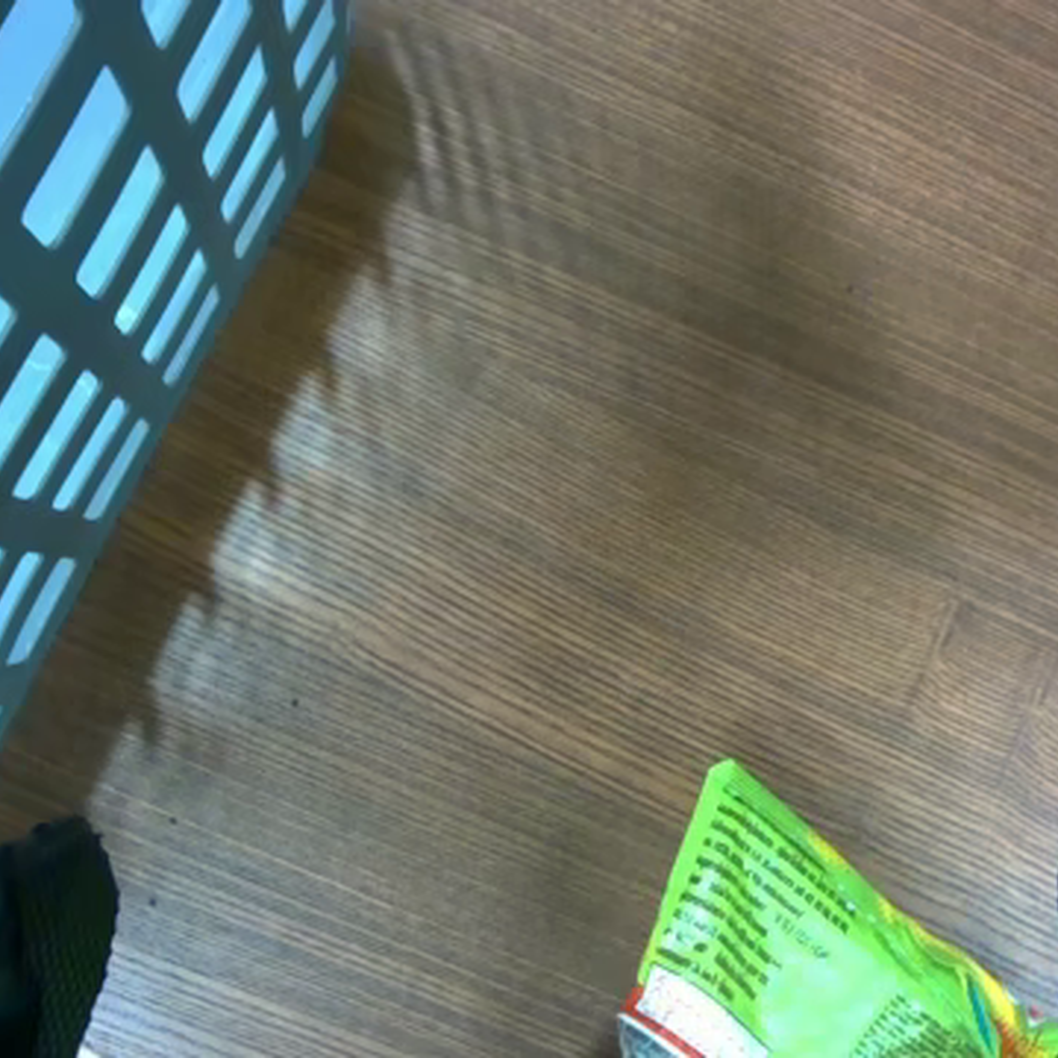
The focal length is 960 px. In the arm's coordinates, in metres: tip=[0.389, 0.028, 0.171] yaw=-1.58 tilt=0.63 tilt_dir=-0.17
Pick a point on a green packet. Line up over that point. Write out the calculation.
Green packet: at (789, 968)
Spot straight below the gripper: (514, 749)
Error right in the image: about 0.073 m
Error up in the image: about -0.054 m
Image right, in the arm's axes = (cos(yaw), sin(yaw)) = (cos(-1.58), sin(-1.58)) = (-0.009, -1.000)
Image up, in the arm's axes = (-sin(yaw), cos(yaw)) = (1.000, -0.009)
Move = error right * image right + error up * image up = 0.073 * (-0.009, -1.000) + (-0.054) * (1.000, -0.009) = (-0.055, -0.073) m
Goal = tip + move = (0.389, 0.028) + (-0.055, -0.073) = (0.334, -0.045) m
Length of the move = sqrt((-0.055)^2 + (-0.073)^2) = 0.091 m
Lined up to begin with (within 0.02 m)? 0.091 >= 0.02, so no
